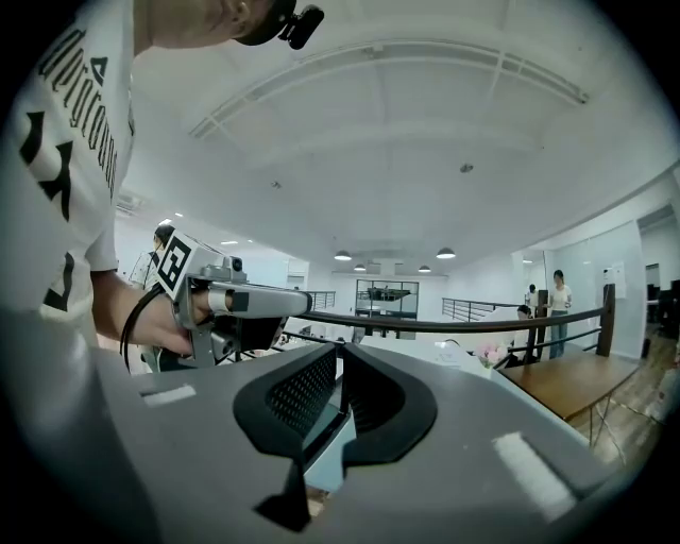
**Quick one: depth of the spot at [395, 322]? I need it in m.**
Approximately 1.110 m.

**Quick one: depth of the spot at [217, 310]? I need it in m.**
Approximately 0.138 m.

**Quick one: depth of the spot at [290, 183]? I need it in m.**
Approximately 3.396 m.

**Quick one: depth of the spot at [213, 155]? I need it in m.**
Approximately 2.096 m.

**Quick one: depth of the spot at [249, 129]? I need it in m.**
Approximately 1.955 m.

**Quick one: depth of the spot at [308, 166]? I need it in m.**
Approximately 2.932 m.

